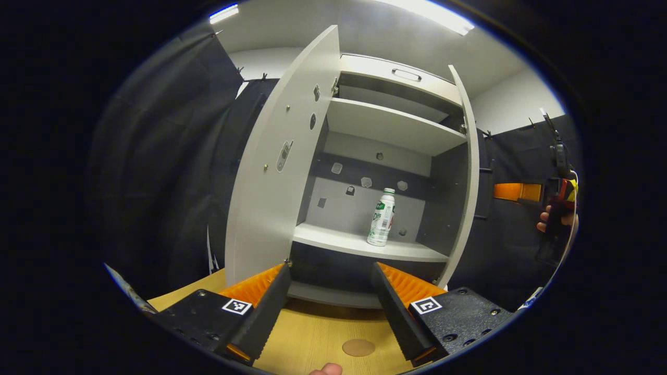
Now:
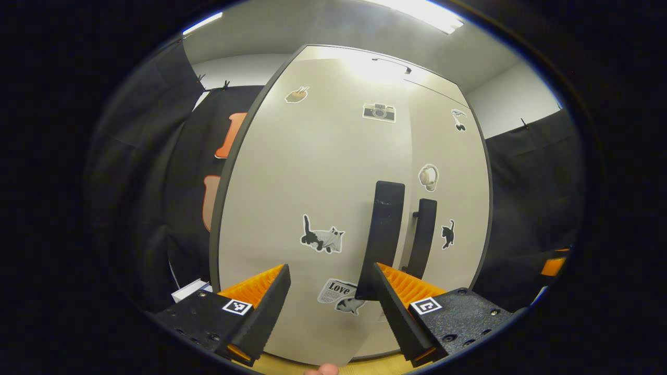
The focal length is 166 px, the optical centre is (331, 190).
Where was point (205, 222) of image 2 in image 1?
hidden
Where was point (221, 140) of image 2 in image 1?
hidden
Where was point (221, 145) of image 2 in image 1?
hidden
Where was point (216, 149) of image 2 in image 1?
hidden
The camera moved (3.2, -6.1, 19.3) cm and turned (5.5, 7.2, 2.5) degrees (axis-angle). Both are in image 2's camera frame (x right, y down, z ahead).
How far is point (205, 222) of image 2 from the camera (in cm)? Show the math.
Match in image 1: hidden, so can't triangulate
Depth ≈ 60.9 cm
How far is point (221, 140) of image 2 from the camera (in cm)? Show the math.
Match in image 1: hidden, so can't triangulate
Depth ≈ 66.7 cm
